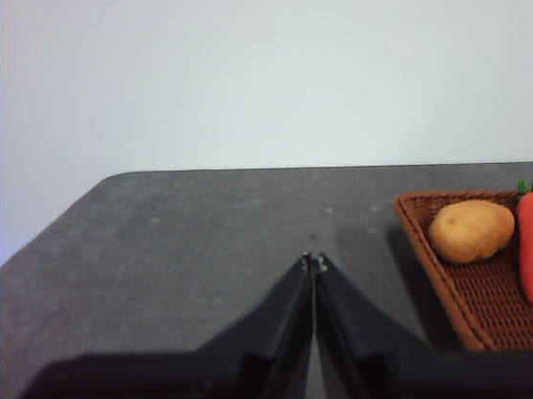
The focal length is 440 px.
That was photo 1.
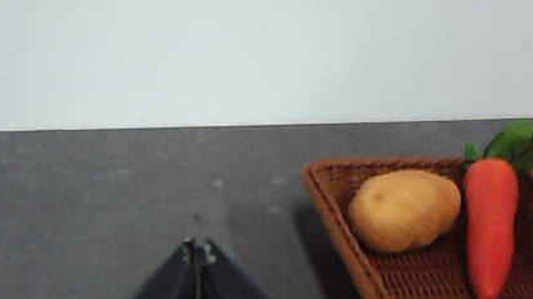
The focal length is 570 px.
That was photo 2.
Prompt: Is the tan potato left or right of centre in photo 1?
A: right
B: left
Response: A

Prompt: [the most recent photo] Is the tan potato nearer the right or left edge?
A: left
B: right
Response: B

